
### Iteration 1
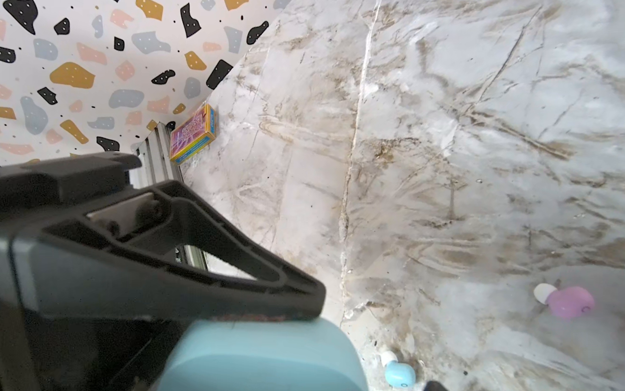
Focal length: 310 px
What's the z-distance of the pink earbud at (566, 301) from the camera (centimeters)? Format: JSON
{"value_cm": 19.9}
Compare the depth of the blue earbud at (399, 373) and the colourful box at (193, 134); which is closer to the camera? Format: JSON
{"value": "blue earbud"}
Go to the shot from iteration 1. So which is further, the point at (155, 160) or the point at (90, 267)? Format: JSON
{"value": "point at (155, 160)"}

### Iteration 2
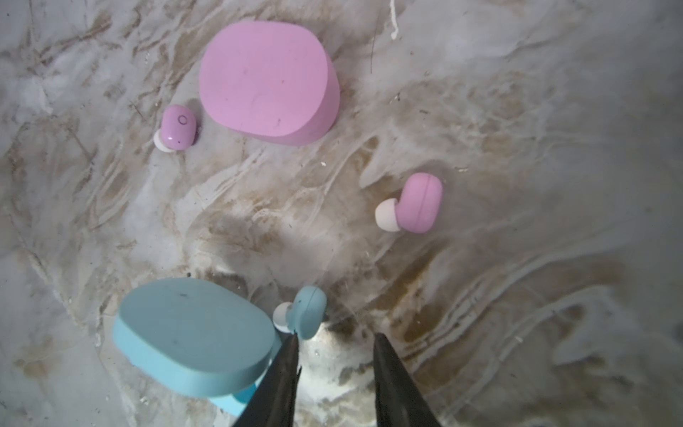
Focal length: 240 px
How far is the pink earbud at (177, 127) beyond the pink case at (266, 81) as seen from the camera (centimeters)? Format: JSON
{"value_cm": 3.1}

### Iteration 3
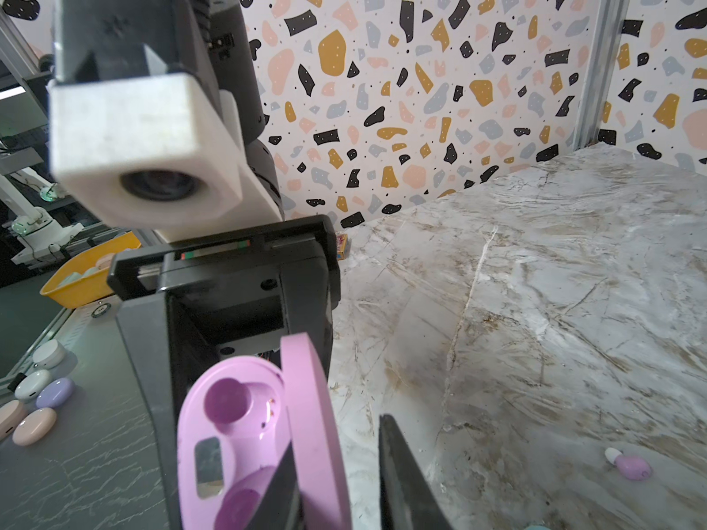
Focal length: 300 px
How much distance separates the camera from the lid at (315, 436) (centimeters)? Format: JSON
{"value_cm": 6.7}

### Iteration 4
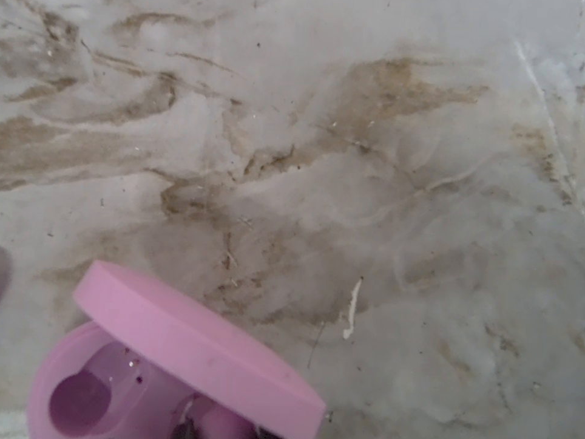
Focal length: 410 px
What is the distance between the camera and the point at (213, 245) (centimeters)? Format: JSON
{"value_cm": 12.6}
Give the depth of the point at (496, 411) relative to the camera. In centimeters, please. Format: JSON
{"value_cm": 15.5}
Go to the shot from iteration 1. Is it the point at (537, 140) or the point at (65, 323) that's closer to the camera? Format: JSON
{"value": "point at (65, 323)"}
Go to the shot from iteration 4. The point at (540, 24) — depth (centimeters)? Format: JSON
{"value_cm": 18.0}
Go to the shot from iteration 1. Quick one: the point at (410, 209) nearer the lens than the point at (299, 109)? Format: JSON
{"value": true}
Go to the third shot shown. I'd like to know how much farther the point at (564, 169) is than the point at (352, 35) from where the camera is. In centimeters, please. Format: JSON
{"value_cm": 9.1}
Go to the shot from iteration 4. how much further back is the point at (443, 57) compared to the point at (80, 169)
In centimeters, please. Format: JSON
{"value_cm": 4.9}
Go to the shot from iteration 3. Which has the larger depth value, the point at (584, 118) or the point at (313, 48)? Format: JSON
{"value": "point at (584, 118)"}
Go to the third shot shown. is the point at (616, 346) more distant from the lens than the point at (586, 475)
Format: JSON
{"value": true}
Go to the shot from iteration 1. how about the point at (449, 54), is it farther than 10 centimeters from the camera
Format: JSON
{"value": true}
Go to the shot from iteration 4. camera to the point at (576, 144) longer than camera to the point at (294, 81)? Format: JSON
{"value": true}
